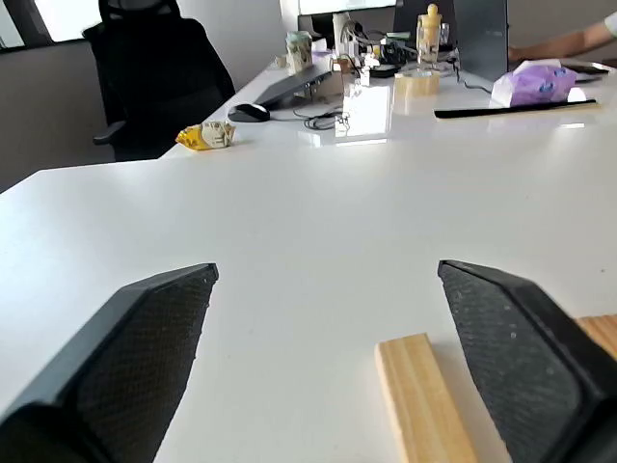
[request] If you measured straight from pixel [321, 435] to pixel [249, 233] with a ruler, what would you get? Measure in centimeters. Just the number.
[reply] 22.5
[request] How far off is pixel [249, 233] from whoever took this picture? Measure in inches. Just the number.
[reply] 13.3
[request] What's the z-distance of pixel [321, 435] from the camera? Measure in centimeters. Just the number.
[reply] 17.0
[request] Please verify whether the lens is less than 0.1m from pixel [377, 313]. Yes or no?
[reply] No.
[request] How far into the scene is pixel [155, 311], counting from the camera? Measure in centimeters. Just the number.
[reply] 6.6
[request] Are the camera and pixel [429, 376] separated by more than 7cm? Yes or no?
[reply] Yes.
